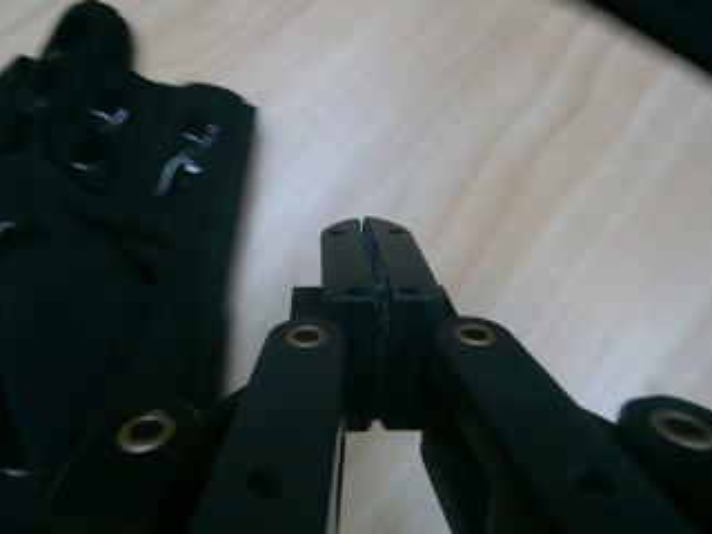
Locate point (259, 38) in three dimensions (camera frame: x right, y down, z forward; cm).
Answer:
(-3.8, -8.9, 18.5)

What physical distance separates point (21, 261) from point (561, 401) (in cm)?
15.3

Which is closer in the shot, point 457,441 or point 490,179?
point 457,441

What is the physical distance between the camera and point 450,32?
0.189 meters

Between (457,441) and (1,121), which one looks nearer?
(457,441)

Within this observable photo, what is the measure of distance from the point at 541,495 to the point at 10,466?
0.129 metres

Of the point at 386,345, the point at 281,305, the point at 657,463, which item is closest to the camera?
the point at 657,463

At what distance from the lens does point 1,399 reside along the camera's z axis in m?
0.122

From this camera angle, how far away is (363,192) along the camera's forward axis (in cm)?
16.3

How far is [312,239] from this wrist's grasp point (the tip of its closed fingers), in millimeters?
49

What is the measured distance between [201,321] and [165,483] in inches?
3.66

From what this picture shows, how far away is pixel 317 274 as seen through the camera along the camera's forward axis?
15.2 cm

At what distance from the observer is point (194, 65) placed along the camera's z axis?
180 mm

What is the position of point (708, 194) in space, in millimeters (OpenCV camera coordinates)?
(117, -24, 167)

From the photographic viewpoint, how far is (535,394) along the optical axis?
63 mm

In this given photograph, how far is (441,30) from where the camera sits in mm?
189

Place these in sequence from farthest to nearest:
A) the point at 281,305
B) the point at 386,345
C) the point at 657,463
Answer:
the point at 281,305
the point at 386,345
the point at 657,463

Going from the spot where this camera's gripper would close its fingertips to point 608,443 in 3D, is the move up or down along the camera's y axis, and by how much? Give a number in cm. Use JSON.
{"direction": "down", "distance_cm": 1.8}

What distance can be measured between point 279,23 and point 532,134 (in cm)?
10.6

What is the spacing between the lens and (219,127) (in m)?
0.165

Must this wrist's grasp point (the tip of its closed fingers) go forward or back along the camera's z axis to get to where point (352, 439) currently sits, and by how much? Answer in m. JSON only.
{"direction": "forward", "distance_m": 0.025}

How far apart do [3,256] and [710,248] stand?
0.731 feet

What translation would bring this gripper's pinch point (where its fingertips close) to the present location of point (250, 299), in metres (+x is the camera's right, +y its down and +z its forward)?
(-0.036, 0.008, 0.037)

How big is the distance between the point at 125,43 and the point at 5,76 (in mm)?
46

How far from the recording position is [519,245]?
15.8 centimetres

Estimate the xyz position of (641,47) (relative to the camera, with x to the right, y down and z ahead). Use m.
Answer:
(0.108, -0.083, 0.188)
